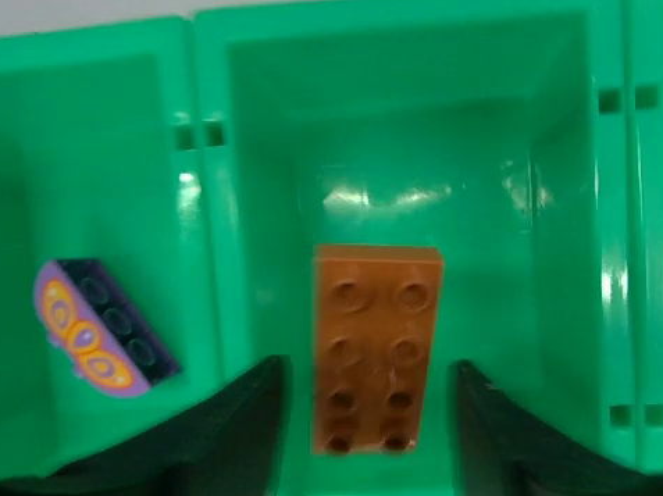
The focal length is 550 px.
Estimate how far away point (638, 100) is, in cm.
14.5
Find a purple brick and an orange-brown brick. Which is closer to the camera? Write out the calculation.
Purple brick: at (96, 329), depth ≈ 20.8 cm
Orange-brown brick: at (373, 349), depth ≈ 13.6 cm
Comparison: 13.6 < 20.8
Answer: orange-brown brick
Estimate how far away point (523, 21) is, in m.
0.151
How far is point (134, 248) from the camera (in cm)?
23.5
